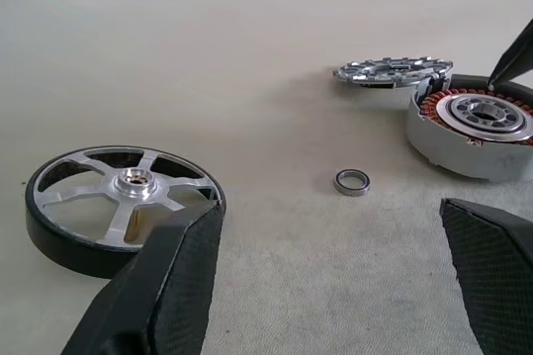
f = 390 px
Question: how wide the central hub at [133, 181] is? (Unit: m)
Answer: Just about 0.018 m.

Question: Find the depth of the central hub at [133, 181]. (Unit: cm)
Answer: Looks like 18.3 cm.

